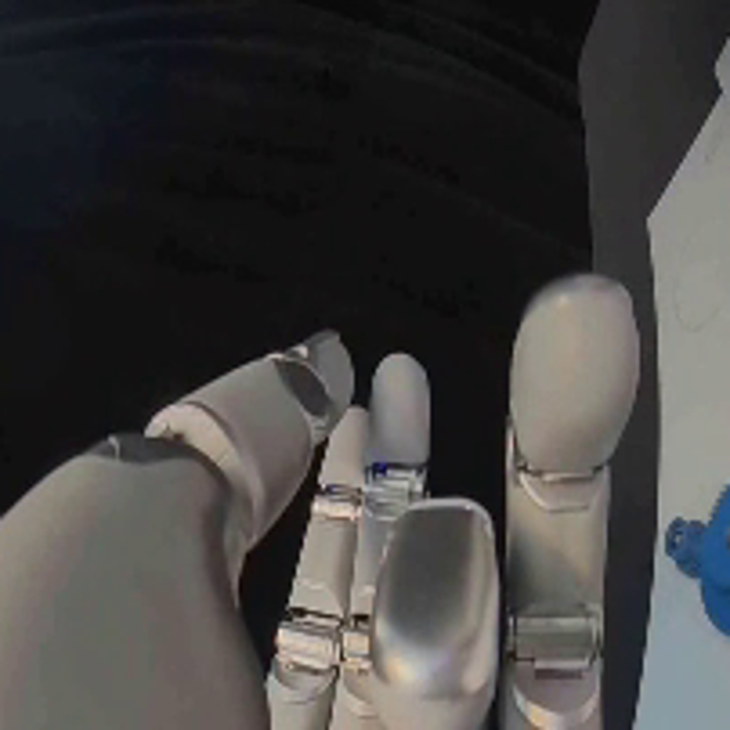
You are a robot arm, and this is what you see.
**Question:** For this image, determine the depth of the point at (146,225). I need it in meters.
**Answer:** approximately 0.707 m

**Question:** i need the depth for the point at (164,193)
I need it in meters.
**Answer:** approximately 0.737 m

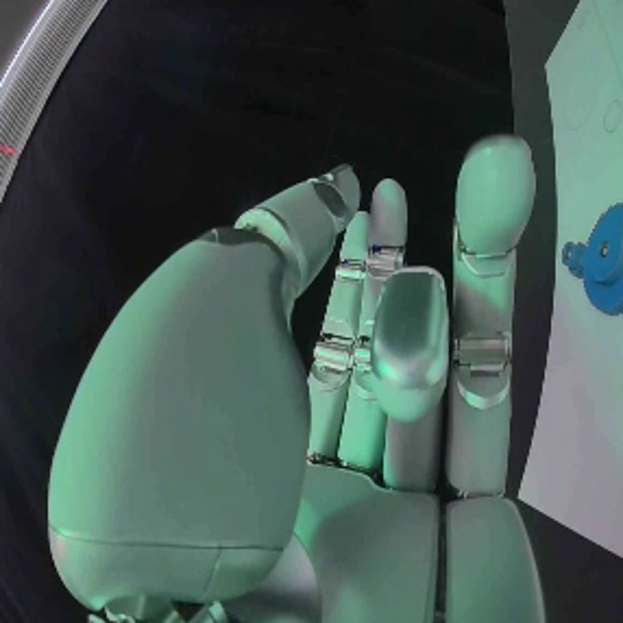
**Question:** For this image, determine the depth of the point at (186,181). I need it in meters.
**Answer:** approximately 0.617 m

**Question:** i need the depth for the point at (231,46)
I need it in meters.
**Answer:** approximately 0.656 m

